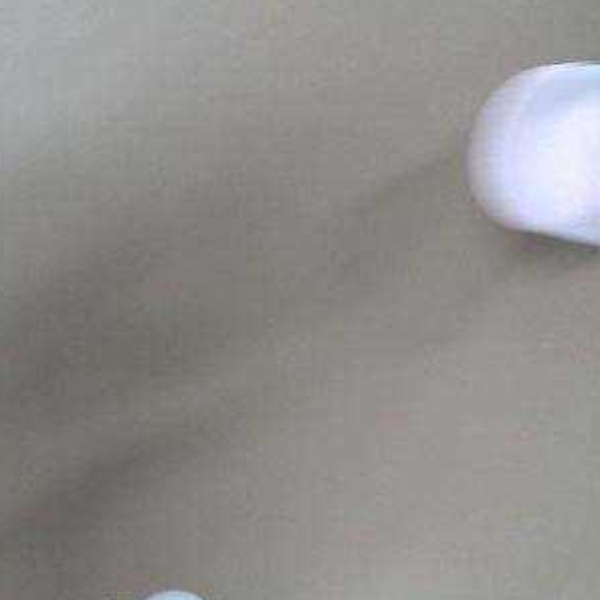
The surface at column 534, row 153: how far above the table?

about 41 mm

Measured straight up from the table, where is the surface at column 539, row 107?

about 33 mm

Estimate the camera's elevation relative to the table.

about 346 mm

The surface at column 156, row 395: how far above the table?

about 0 mm

